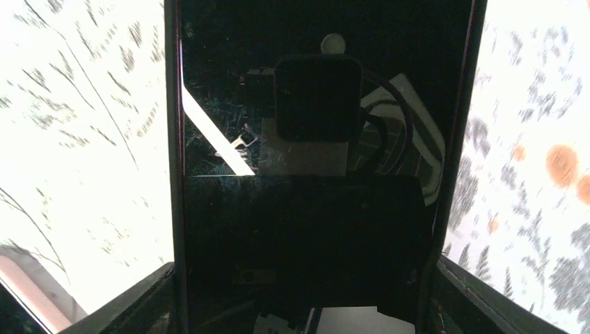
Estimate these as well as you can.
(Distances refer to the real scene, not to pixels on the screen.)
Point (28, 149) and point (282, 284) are 0.161 meters apart.
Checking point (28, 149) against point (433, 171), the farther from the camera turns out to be point (28, 149).
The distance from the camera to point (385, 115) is 0.075 meters.
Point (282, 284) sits 0.084 meters from the camera.
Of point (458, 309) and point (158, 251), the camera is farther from point (158, 251).
